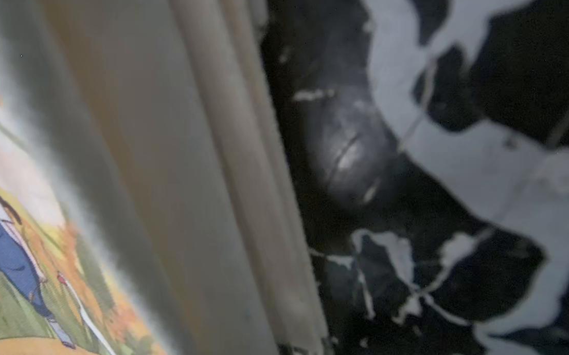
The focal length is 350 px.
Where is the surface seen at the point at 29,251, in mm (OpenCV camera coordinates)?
(-104, 28, 130)

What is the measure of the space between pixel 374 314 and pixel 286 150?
0.123 ft

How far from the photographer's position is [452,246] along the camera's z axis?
5.7 centimetres

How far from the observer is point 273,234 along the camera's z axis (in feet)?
0.232

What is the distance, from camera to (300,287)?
0.248ft

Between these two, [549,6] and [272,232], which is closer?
[549,6]

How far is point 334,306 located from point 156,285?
42 millimetres

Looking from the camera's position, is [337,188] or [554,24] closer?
[554,24]

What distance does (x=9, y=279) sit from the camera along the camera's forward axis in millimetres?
149

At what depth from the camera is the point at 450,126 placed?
49 millimetres

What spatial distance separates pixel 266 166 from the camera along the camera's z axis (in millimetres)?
64

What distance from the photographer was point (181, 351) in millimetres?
83

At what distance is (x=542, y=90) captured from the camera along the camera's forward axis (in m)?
0.043

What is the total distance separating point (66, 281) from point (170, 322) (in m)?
0.078

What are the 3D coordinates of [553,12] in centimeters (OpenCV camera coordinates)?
(2.7, -1.6, 3.9)

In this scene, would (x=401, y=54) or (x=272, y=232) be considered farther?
(x=272, y=232)

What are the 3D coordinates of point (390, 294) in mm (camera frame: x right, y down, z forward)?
(20, 22, 68)

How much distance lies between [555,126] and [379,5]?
0.024m

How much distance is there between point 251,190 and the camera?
67 millimetres
